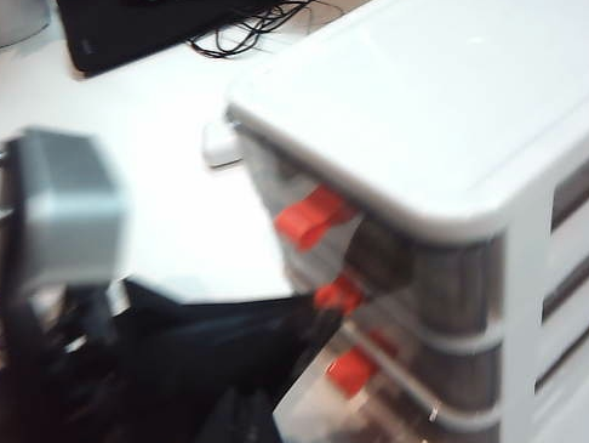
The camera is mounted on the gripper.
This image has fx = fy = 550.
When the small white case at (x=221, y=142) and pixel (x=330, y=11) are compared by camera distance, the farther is pixel (x=330, y=11).
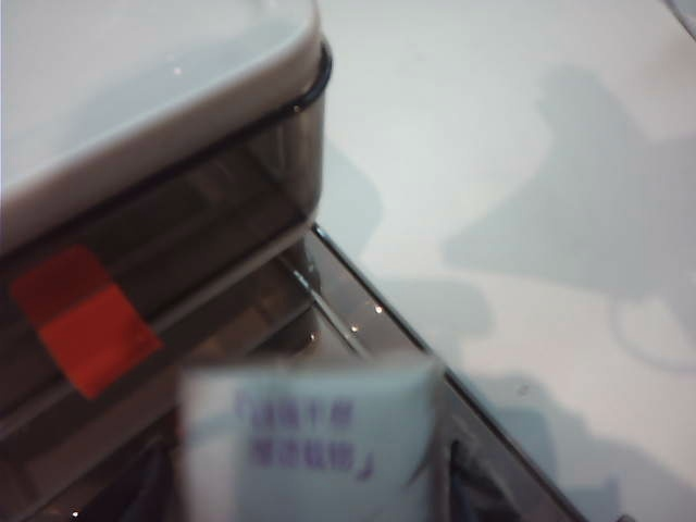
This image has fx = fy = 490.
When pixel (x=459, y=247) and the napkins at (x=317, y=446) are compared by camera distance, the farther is pixel (x=459, y=247).
